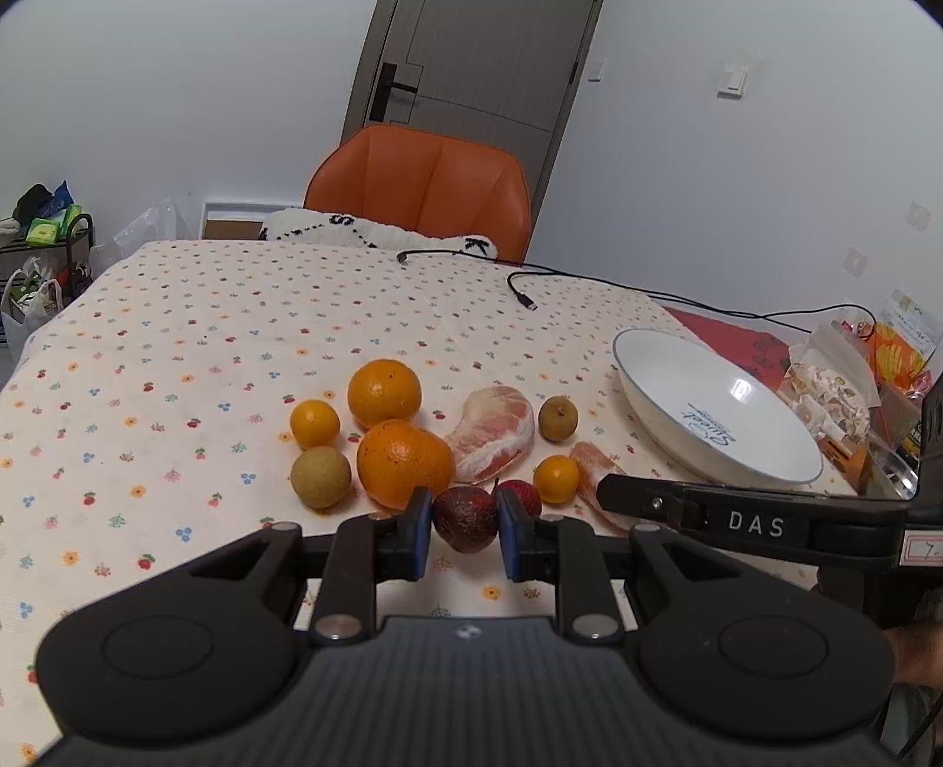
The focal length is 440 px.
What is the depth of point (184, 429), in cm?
18.9
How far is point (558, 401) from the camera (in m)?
0.260
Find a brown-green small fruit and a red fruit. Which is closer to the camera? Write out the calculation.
Brown-green small fruit: pixel (558, 419), depth ~ 25.5 cm
Red fruit: pixel (463, 512), depth ~ 14.1 cm
Compare the depths: 14.1 < 25.5
Closer: red fruit
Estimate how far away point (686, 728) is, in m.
0.036
